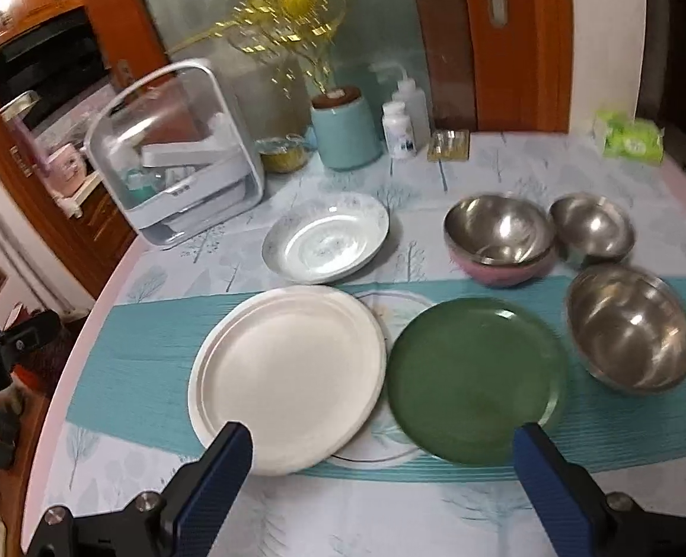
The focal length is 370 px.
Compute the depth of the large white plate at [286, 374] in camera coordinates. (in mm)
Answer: 376 millimeters
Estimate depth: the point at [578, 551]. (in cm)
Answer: 5.5 centimeters
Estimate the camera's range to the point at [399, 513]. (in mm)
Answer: 251 millimeters
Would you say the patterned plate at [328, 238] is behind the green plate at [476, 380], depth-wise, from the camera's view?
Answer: yes
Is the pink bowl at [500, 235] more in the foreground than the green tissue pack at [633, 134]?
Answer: yes
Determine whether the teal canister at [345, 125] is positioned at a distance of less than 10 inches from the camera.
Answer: no
